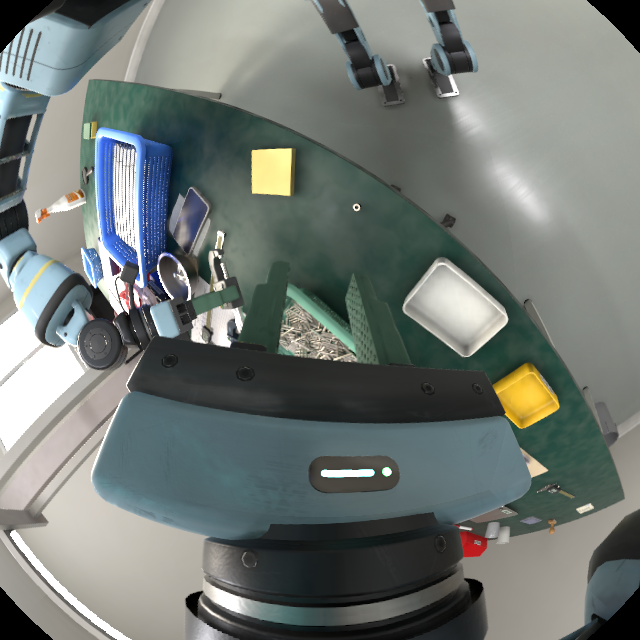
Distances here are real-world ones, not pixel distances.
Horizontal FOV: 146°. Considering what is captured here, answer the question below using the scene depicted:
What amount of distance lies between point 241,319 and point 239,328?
0.015 m

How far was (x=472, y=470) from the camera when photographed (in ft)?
0.148

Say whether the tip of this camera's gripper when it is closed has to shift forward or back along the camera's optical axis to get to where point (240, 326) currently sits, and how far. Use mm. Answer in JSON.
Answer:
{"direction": "forward", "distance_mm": 231}

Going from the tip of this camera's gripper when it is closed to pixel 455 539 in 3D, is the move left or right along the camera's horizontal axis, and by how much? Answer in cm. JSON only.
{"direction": "right", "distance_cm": 2.7}

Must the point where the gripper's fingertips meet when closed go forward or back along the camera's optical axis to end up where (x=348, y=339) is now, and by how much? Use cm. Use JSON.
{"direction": "forward", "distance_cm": 23.2}

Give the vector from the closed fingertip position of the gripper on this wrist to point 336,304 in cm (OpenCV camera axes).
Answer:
(3.0, -0.4, 29.3)

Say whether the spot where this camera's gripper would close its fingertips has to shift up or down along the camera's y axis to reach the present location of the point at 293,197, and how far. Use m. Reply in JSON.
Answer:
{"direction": "up", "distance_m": 0.171}

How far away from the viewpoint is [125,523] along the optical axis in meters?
0.834

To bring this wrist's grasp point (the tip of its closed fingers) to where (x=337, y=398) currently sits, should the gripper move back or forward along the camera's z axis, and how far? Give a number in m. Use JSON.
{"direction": "back", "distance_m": 0.092}

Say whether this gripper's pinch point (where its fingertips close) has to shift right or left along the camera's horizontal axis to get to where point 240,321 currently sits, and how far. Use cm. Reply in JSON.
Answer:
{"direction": "left", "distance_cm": 12.4}

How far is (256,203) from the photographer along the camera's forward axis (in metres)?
0.398

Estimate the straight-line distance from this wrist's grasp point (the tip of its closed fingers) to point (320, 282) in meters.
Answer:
0.285

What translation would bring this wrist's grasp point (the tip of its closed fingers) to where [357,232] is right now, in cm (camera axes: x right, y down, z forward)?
(5.7, -10.7, 20.5)

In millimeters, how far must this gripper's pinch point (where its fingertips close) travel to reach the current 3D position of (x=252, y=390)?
104

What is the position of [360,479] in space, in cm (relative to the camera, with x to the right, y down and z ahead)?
(0.8, 3.1, 4.2)

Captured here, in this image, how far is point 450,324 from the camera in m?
0.363

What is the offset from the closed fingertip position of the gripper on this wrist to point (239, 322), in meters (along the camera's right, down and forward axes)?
(-0.126, 0.027, 0.230)

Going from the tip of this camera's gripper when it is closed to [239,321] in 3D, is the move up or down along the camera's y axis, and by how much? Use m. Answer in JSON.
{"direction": "down", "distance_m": 0.026}
